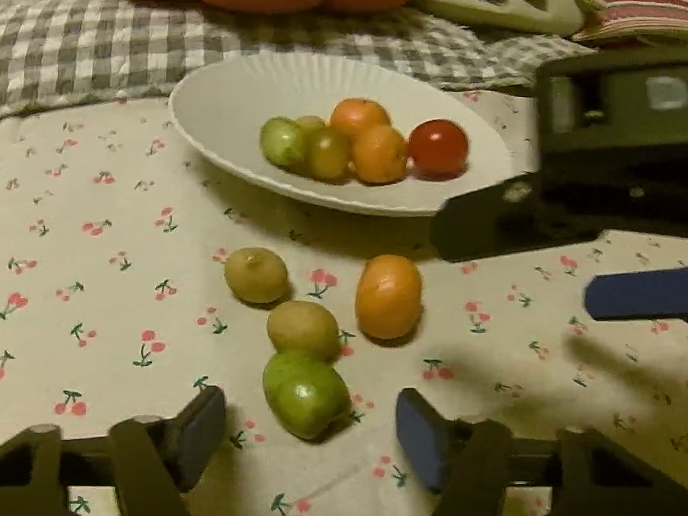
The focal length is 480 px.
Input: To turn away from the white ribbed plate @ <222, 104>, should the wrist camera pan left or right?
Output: right
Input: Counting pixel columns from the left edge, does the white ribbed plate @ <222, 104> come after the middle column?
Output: no
